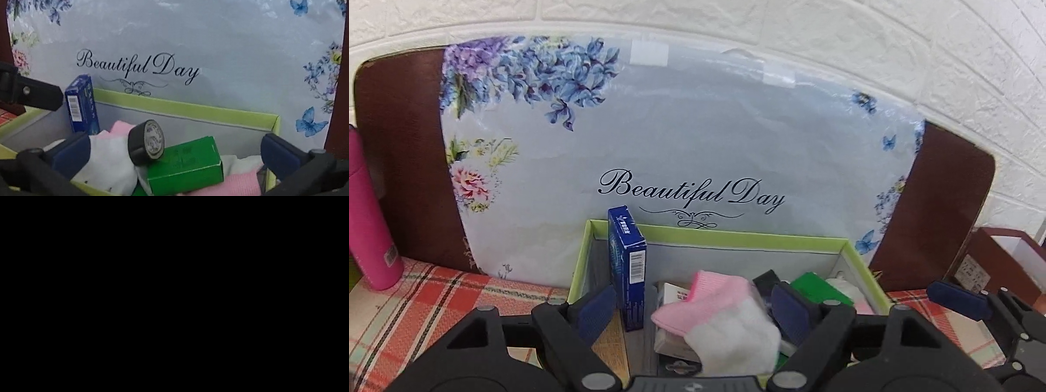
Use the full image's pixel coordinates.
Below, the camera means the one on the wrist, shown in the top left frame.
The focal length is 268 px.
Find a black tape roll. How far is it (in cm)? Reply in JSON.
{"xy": [146, 142], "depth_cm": 22.8}
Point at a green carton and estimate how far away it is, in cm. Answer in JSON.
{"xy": [184, 165], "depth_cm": 21.8}
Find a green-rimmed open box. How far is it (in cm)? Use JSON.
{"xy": [195, 110], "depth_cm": 30.6}
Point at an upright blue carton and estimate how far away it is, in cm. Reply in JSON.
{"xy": [81, 105], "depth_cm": 31.1}
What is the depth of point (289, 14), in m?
0.246
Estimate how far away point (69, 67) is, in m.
0.367
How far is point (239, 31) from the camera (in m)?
0.270
